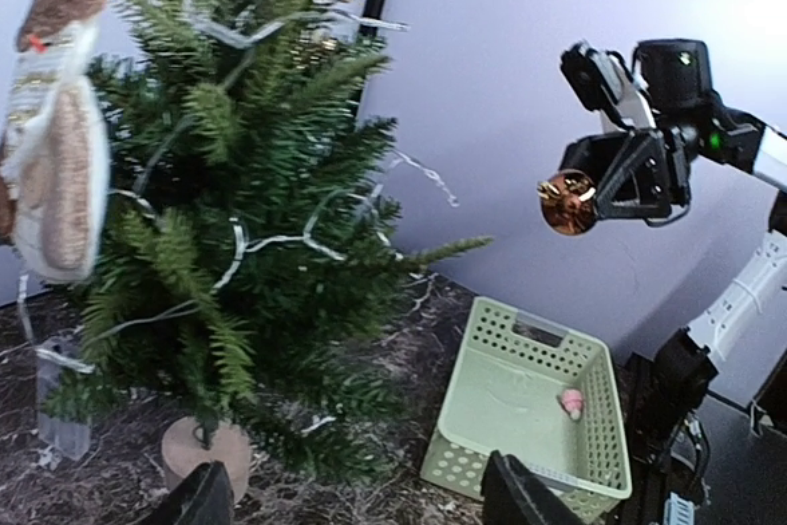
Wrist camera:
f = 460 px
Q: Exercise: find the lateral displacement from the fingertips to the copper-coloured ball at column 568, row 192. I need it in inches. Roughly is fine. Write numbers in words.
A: six inches right
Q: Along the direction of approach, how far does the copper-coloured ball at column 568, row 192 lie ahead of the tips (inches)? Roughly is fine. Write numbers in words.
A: eight inches
